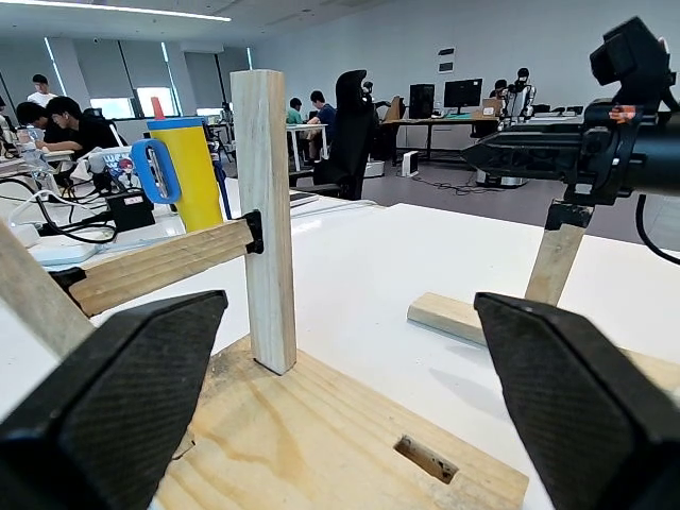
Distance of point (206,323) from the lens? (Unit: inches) 3.4 in
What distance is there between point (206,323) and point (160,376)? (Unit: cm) 2.1 cm
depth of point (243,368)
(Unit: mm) 253 mm
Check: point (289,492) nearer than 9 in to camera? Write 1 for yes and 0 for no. 1
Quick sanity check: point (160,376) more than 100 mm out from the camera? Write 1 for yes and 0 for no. 0
